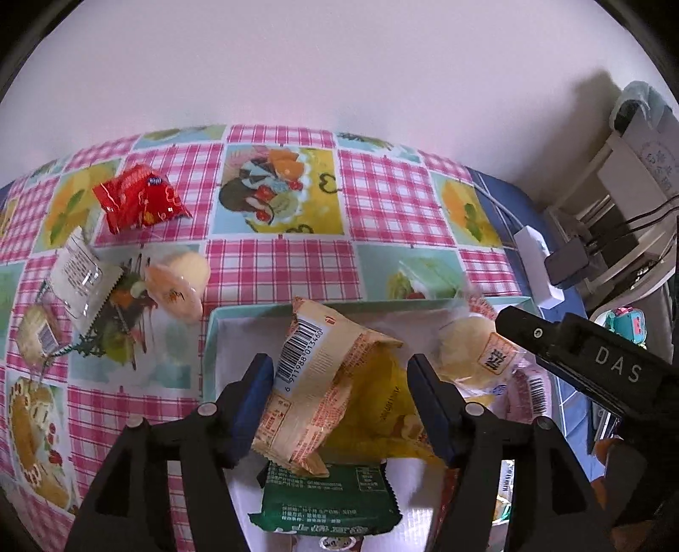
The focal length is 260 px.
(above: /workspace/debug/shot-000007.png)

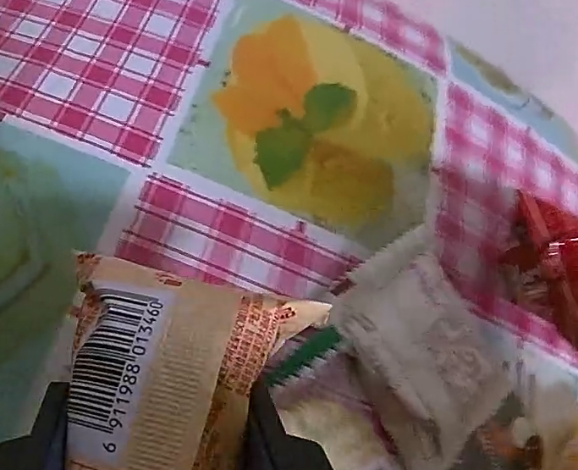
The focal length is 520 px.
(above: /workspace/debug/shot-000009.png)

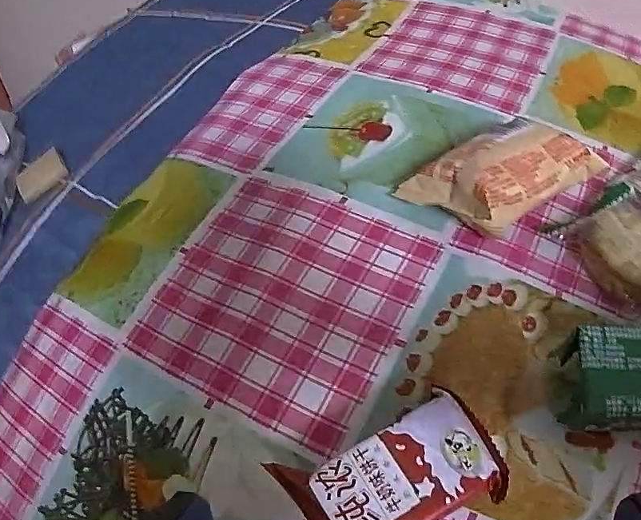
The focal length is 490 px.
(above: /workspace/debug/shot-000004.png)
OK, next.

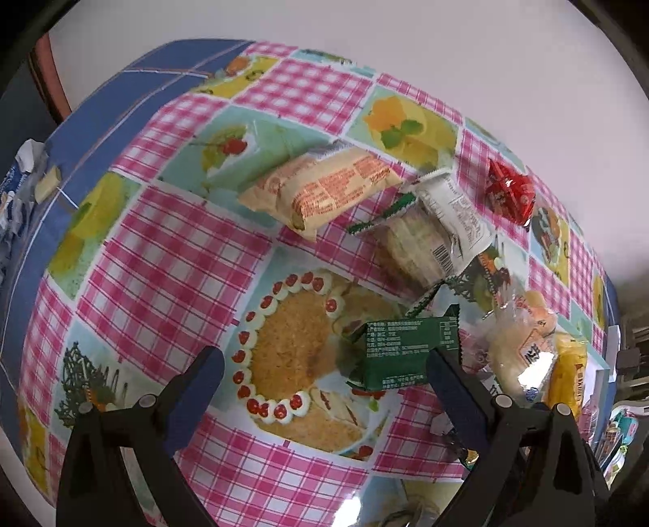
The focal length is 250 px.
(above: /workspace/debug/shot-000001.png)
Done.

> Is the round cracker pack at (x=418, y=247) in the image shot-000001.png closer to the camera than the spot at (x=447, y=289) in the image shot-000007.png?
Yes
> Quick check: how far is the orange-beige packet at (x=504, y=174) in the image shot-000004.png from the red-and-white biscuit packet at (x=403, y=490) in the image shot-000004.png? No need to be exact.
153 mm
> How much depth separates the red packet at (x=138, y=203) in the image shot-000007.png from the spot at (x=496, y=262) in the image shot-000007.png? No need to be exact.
128 mm
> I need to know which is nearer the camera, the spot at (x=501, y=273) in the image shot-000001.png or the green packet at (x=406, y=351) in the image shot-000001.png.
The green packet at (x=406, y=351) in the image shot-000001.png
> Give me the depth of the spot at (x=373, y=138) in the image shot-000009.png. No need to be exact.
237 mm
